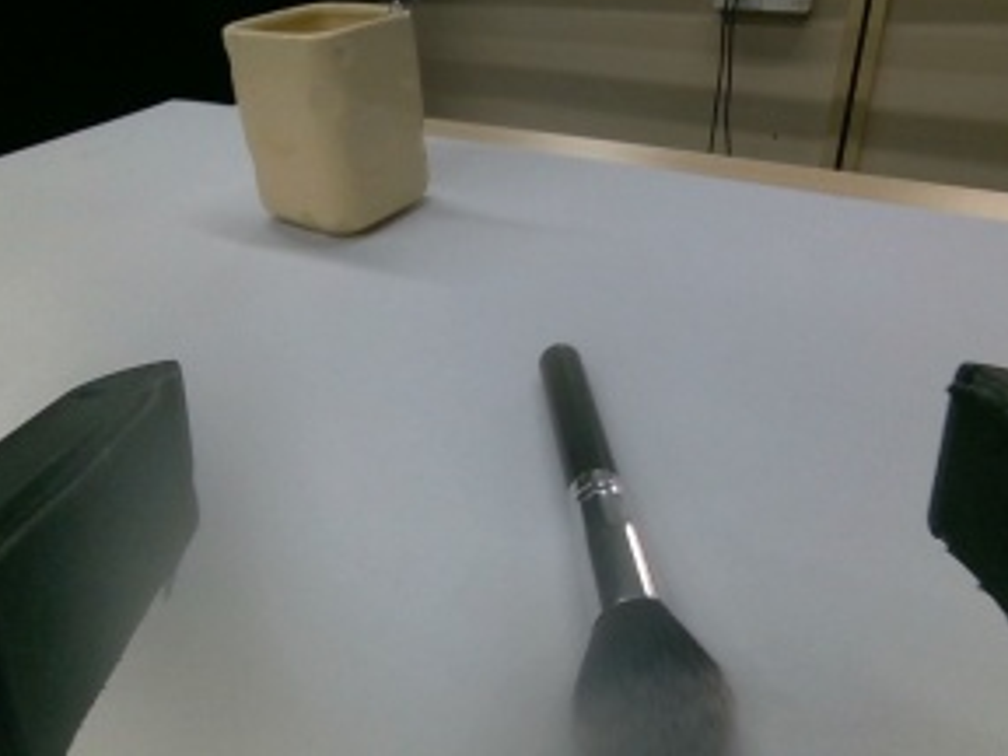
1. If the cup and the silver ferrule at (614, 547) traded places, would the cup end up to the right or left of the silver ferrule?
Right.
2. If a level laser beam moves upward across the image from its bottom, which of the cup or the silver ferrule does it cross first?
The silver ferrule.
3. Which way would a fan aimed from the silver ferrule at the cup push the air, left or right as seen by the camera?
Left.
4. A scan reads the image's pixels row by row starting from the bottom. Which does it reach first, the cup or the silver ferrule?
The silver ferrule.
